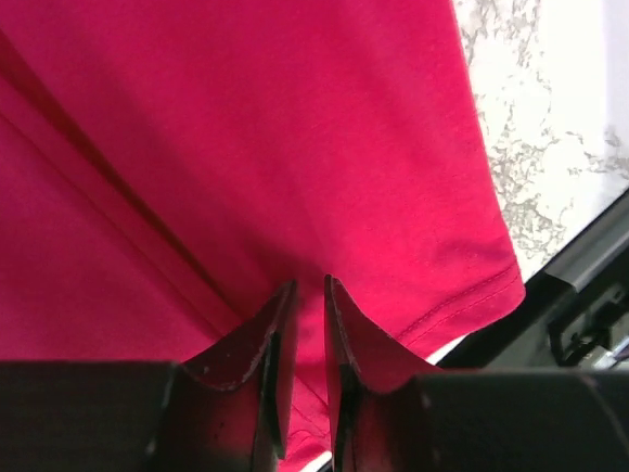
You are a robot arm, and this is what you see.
How far is the spot at pixel (195,174) from where the picture was taken (cm)? -> 12.2 cm
Does the spot at pixel (145,24) lie beyond 20 cm of the camera? True or false? -> false
Say how far the spot at pixel (322,125) is from the spot at pixel (195,174). (in cm) -> 4.1 cm
delta depth the spot at pixel (563,73) vs the spot at pixel (273,20) (cm)? -> 6.3 cm
Looking at this photo, what's the depth of the spot at pixel (117,4) (cm)? -> 9.8 cm
Does the spot at pixel (326,303) lie beyond 20 cm of the camera? True or false? -> false
If you stretched a string from the spot at pixel (326,303) straight to the spot at pixel (145,24), how long would it be (cm)? -> 9.2 cm
what depth is the spot at pixel (322,125) at
(in cm) -> 13.2 cm
